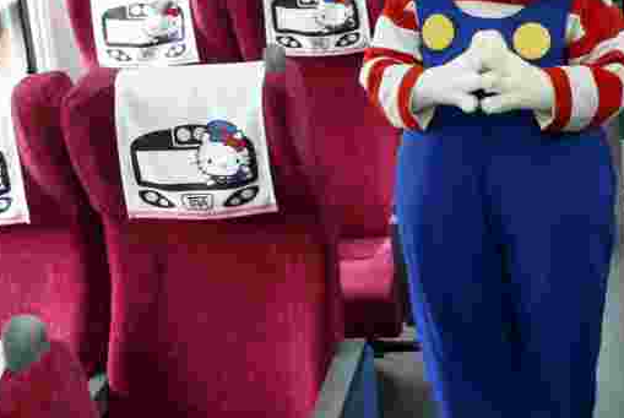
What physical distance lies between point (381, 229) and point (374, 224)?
27 mm

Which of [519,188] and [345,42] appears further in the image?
[345,42]

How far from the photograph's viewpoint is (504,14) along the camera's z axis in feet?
8.72

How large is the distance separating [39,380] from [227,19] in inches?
118

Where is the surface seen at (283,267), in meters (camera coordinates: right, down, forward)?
(-0.06, 0.12, 2.68)

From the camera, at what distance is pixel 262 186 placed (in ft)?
8.52

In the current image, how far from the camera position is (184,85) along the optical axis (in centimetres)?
261

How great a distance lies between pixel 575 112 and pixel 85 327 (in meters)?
1.13

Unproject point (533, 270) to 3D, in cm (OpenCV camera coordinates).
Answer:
(46, 13, 272)

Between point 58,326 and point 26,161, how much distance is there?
0.38 metres

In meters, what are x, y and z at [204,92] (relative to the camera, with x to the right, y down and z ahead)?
(-0.22, -0.23, 2.60)

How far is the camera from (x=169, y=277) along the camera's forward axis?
107 inches

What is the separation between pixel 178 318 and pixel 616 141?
146 inches

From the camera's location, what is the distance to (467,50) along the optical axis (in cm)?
267

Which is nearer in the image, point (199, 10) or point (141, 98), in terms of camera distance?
point (141, 98)

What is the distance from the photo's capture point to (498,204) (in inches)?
107

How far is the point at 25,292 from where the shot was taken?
2.81 metres

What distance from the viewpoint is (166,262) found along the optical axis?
2726 mm

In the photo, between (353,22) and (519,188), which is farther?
(353,22)

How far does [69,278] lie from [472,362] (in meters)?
0.90

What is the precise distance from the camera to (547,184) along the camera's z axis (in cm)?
266
